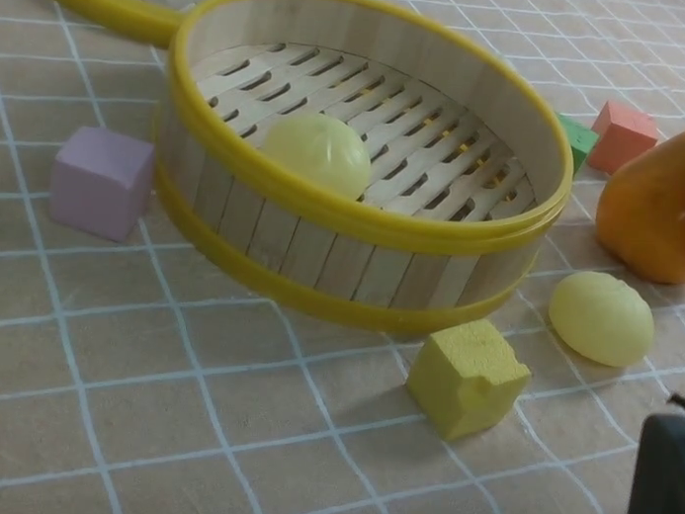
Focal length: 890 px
[request] Check whether the distance from the camera to pixel 137,376 exceeds 0.9 m. Write 1 for yes and 0 for no.
[reply] 0
[request] please estimate depth for the orange-red glossy pear at pixel 666,201
[reply] 0.499 m
[request] What depth does the camera see pixel 410,345 at?
[reply] 0.439 m
[request] Measure the straight-line distance from pixel 17,382 to the orange-red glossy pear at pixel 666,201.
[reply] 0.351 m
[request] I want to know how far pixel 52,508 is from the camera.
[reply] 0.314 m
[request] what's the real distance pixel 382,127 to pixel 52,508
[reply] 0.298 m
[request] Ranking pixel 17,382 and pixel 585,99 by distance from the camera, which comes out farther?
[reply] Pixel 585,99
[request] Say the depth of pixel 349,402.
[reply] 0.397 m
